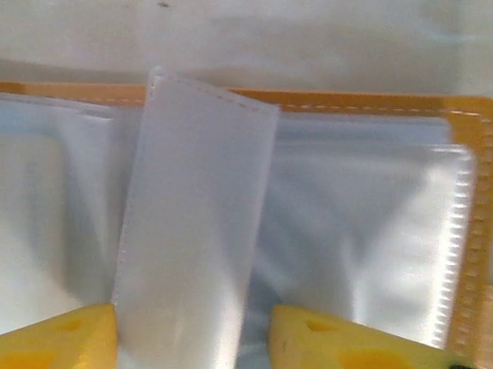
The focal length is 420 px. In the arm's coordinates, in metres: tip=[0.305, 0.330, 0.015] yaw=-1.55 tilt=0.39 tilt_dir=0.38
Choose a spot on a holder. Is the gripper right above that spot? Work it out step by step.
Holder: at (483, 185)
Where the gripper would land: (199, 325)
Gap right in the image ≈ 0.060 m
Gap up in the image ≈ 0.032 m
Image right, in the arm's axes = (cos(yaw), sin(yaw)) = (cos(-1.55), sin(-1.55)) = (0.021, -1.000)
Image up, in the arm's axes = (-sin(yaw), cos(yaw)) = (1.000, 0.021)
Move = gap right * image right + gap up * image up = 0.060 * (0.021, -1.000) + 0.032 * (1.000, 0.021) = (0.033, -0.059) m
Target = tip + move = (0.305, 0.330) + (0.033, -0.059) = (0.338, 0.271) m
Length of the move = sqrt(0.033^2 + (-0.059)^2) = 0.068 m
Lined up (within 0.02 m)? 0.068 >= 0.02, so no
